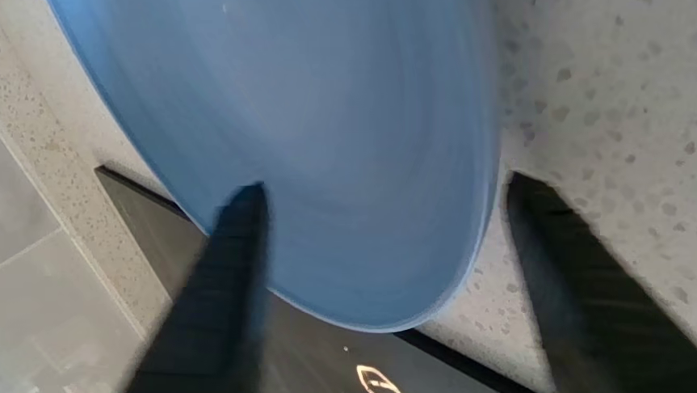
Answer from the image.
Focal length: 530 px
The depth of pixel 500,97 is 11.5 centimeters.
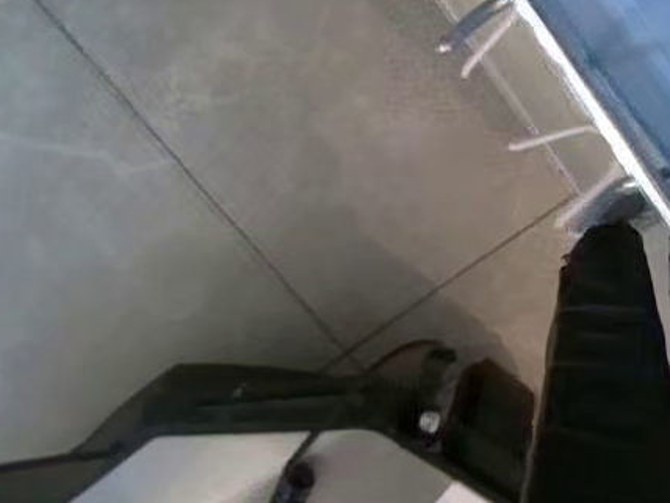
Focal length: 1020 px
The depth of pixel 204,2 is 81.0 centimeters.
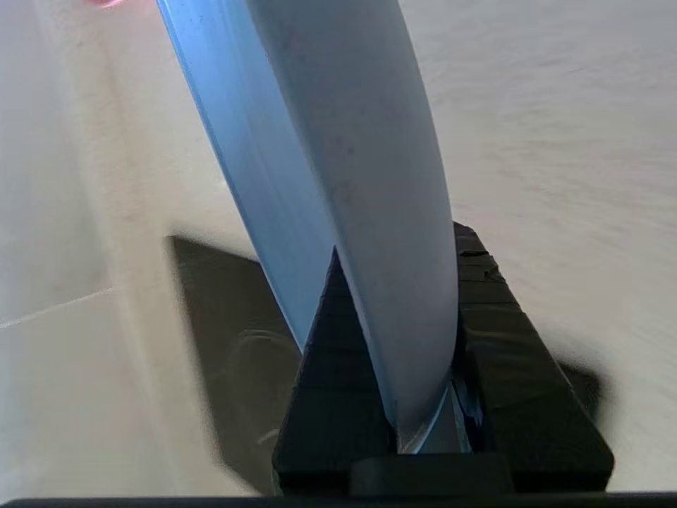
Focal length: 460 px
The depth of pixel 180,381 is 58.0 centimeters.
